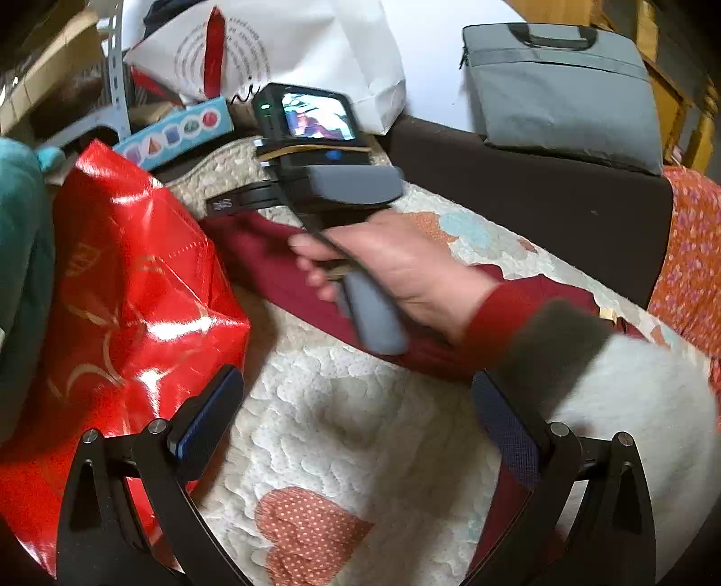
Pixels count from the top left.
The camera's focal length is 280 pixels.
**Give me the range from the camera to pixel (383, 219). Use inches. A rough figure will do.**
7 inches.

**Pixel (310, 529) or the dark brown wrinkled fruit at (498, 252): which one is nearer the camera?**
This image doesn't seem to have a dark brown wrinkled fruit in it.

**Locate a dark red sweater with one point.**
(270, 265)

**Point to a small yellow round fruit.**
I can't find the small yellow round fruit in this picture.

**Is it more than 5 inches from the camera to the cream quilted mat at (351, 433)? Return a boolean.**
true

**Can you tell how much farther the camera is from pixel (390, 502) than from pixel (503, 404)? Use inches. A rough figure will do.**
Approximately 4 inches.

**What distance is the shiny red bag at (126, 294) from the camera at? Use inches. A rough figure will do.**
6 inches or so.

